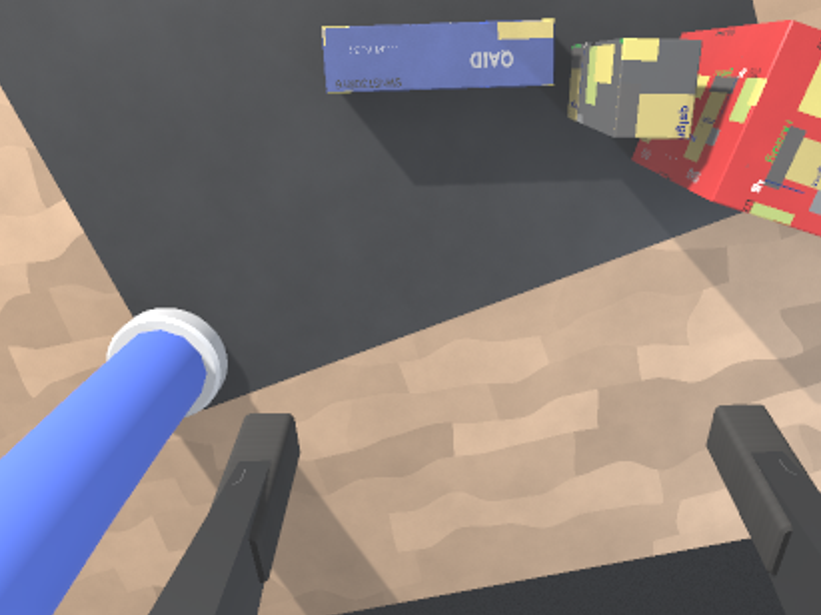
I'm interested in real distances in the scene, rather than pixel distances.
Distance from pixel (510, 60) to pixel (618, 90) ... 10.0 cm
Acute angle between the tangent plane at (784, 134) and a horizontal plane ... 0 deg
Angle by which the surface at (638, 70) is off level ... 0 deg
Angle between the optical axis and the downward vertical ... 21 deg
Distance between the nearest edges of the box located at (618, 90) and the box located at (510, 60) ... 1.9 cm
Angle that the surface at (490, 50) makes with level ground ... 0 deg
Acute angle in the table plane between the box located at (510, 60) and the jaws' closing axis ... 1 deg
